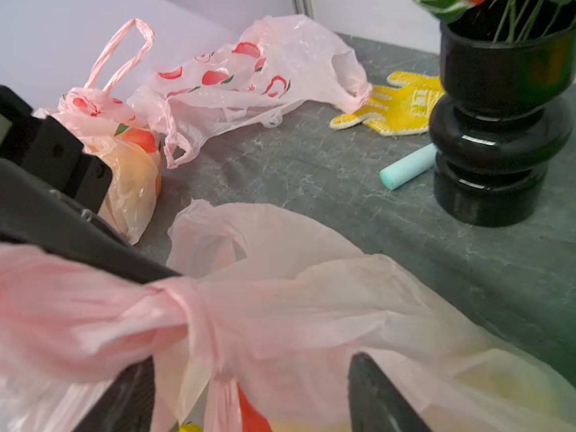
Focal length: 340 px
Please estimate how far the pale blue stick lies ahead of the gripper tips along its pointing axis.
Approx. 11.7 inches
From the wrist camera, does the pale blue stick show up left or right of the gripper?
Right
